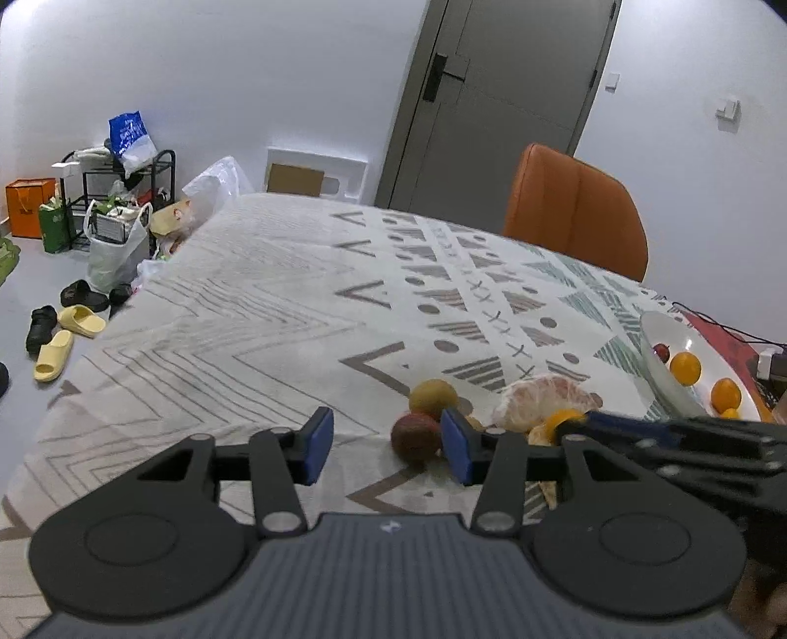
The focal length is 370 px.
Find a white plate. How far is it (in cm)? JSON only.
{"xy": [659, 329], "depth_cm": 34.8}
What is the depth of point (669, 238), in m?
0.969
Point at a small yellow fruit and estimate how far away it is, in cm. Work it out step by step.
Pixel: (433, 395)
Edges: (411, 390), (457, 406)
Apparent size = sqrt((457 - 411)**2 + (406 - 390)**2) = 49 px
Actual size ~ 2.7 cm
Depth = focal length * actual size / apparent size = 370 * 2.7 / 49 = 20.4 cm
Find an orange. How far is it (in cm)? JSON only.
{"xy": [687, 369], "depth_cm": 29.2}
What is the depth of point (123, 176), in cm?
126.3
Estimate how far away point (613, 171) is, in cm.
125.1
